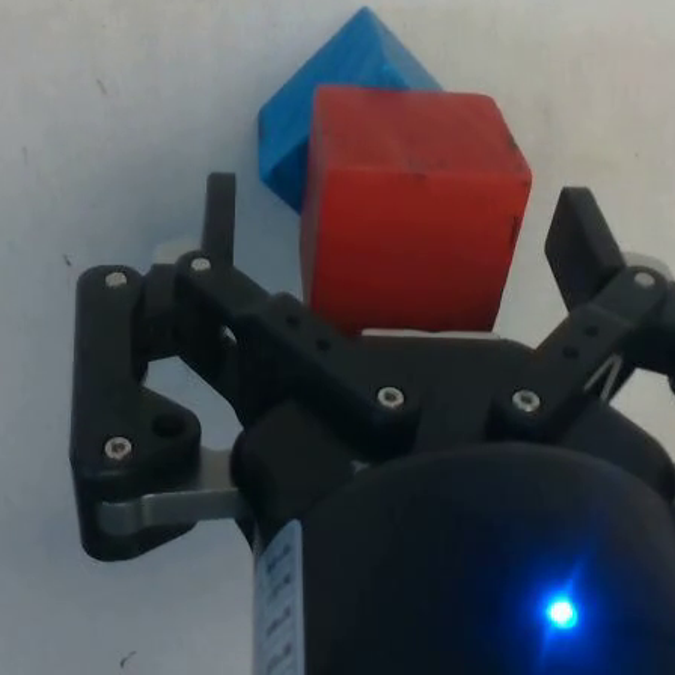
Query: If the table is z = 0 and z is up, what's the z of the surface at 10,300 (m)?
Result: 0.000
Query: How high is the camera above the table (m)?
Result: 0.288
